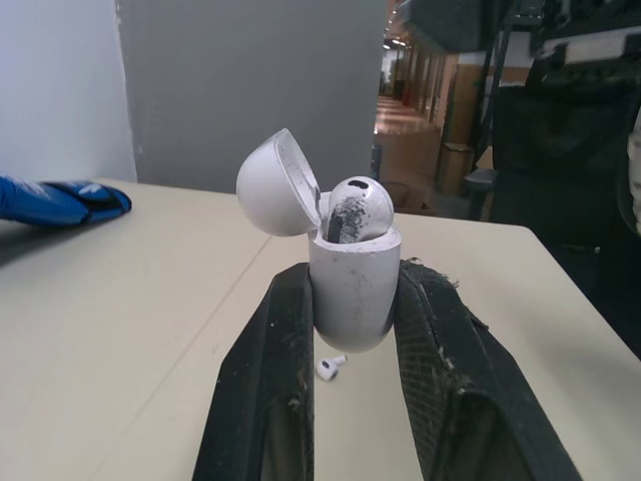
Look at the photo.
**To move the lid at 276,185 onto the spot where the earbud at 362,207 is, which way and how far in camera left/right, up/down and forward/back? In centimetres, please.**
1.7 centimetres right, 0.4 centimetres down, 0.4 centimetres forward

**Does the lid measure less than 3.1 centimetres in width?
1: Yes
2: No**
1

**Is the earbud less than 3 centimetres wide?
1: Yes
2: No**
1

